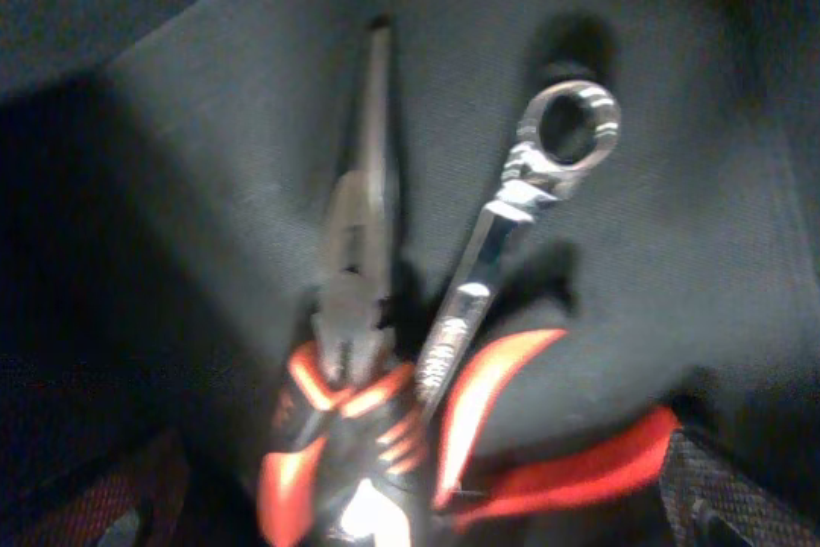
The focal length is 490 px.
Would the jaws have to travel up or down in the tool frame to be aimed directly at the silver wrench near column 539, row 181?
up

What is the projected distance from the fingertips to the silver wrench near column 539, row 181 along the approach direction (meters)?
0.032 meters

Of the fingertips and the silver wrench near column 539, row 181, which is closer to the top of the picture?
the silver wrench near column 539, row 181

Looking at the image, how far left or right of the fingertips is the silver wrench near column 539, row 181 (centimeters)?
2.5 centimeters right

